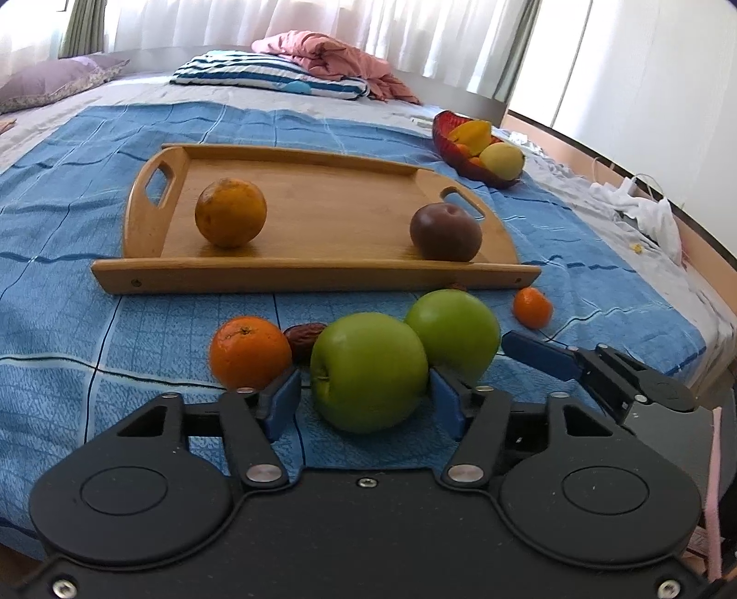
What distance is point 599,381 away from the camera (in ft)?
0.527

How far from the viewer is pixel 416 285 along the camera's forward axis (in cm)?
27.0

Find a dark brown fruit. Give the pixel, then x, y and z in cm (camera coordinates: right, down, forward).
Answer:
[445,233], at (6.5, -4.7, 27.9)

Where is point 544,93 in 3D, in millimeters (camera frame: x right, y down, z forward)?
(880, -973, 1333)

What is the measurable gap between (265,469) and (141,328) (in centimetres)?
15.8

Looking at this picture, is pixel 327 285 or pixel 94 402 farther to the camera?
pixel 327 285

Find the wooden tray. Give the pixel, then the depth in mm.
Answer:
(323, 272), 231 mm

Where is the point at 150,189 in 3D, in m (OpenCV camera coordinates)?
(-0.221, -0.103, 0.290)

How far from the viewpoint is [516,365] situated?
22.9 centimetres

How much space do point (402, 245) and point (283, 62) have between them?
42.81 inches

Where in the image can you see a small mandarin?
[532, 307]

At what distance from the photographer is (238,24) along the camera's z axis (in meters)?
1.183

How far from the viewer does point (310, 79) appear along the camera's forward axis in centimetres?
101.3

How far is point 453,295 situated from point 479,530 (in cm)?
16.0

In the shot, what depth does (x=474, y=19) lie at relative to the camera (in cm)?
139.2

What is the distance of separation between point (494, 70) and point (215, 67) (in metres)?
1.532

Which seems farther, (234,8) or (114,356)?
(234,8)

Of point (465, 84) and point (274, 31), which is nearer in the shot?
point (274, 31)

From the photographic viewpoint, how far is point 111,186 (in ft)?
0.905

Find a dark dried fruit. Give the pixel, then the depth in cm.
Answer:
(302,337), 18.2 cm

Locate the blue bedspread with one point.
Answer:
(69, 323)

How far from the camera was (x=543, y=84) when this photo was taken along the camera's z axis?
4.362 ft
